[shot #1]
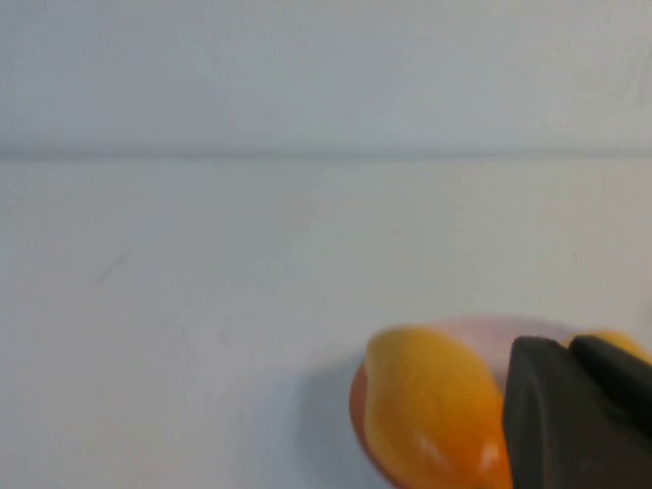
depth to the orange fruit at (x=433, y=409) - 27.2 cm
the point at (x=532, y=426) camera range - 9.7 cm
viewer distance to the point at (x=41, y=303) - 48.6 cm
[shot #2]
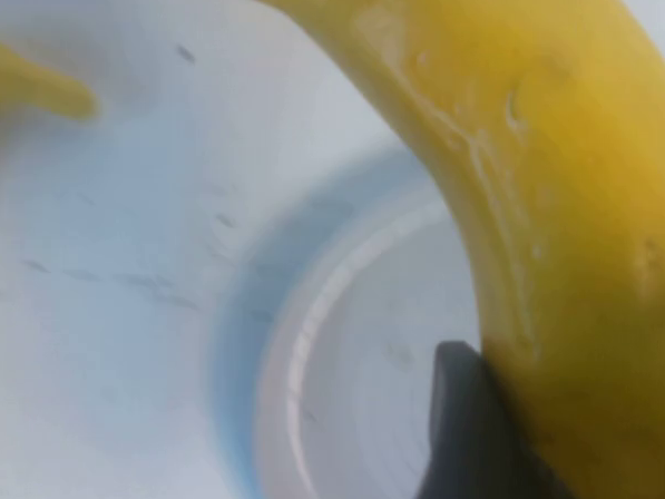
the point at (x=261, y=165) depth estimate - 25.4 cm
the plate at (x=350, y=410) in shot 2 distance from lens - 25.2 cm
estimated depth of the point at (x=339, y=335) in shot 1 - 42.5 cm
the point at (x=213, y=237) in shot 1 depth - 57.7 cm
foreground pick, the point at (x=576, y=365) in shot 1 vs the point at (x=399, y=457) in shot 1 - the point at (x=576, y=365) in shot 1
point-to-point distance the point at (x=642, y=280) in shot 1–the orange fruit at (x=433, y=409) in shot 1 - 28.7 cm
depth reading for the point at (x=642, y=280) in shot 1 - 47.6 cm
